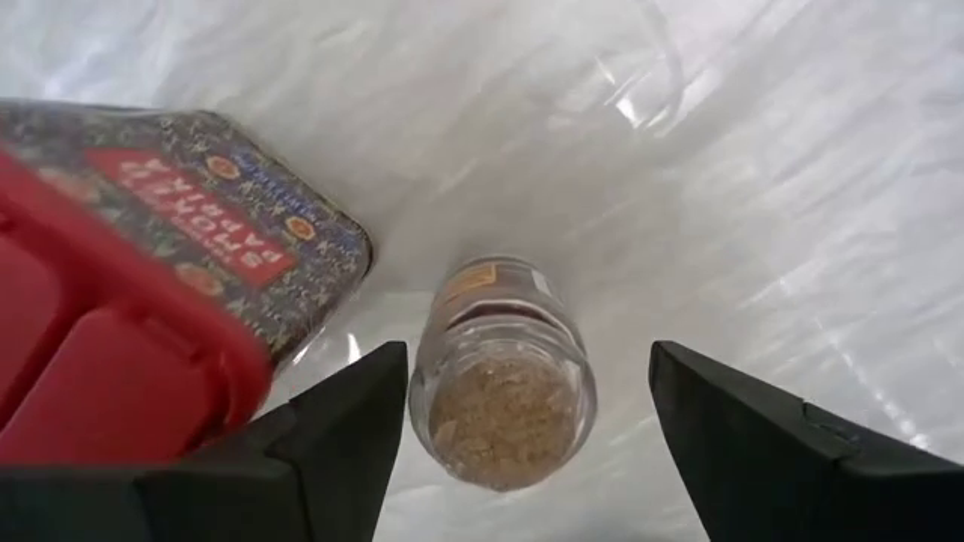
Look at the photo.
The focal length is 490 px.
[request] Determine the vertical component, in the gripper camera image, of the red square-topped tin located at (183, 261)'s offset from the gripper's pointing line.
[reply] Up 3.1 centimeters.
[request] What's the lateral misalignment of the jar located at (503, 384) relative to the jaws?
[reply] Left 0.7 centimeters.
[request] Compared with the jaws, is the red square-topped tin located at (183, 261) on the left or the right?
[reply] Left.
